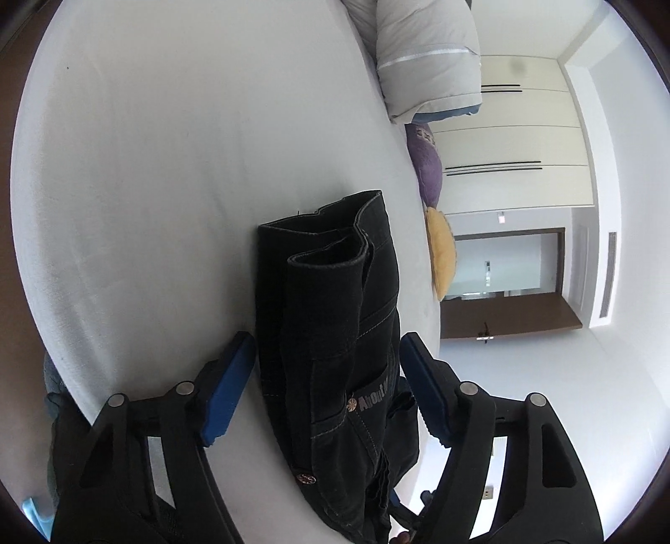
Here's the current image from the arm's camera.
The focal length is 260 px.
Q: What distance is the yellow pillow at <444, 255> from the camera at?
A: 0.99 m
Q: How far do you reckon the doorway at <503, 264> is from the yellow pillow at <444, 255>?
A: 2.98 m
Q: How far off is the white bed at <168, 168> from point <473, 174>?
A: 2.46 m
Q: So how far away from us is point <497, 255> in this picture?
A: 3.13 m
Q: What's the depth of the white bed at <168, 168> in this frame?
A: 0.07 m
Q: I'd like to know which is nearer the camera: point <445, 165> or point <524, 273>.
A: point <445, 165>
